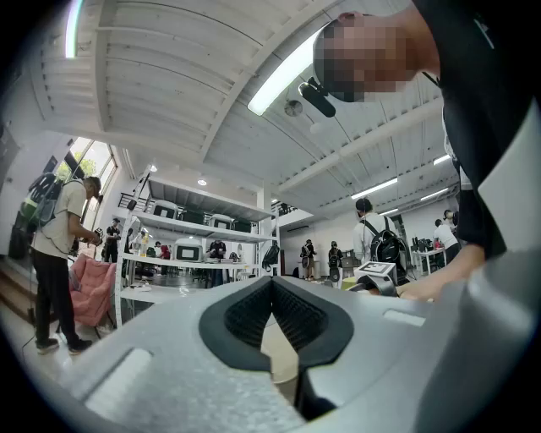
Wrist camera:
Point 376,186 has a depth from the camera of 279 cm.
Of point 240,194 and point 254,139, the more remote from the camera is point 240,194.
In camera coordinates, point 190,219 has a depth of 158 cm.
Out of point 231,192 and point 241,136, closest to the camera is point 241,136.
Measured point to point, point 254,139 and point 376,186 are 327 cm apart.
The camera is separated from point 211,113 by 158 cm.
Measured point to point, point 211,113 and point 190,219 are 165 cm apart.
